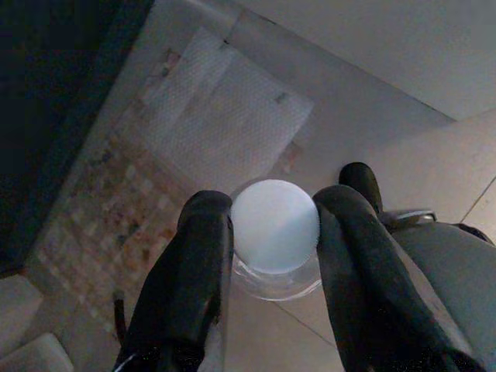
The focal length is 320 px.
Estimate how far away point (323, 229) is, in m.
0.088
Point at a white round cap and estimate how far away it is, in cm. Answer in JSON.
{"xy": [274, 216], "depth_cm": 9.4}
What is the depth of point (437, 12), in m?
0.316
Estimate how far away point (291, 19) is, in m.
0.547
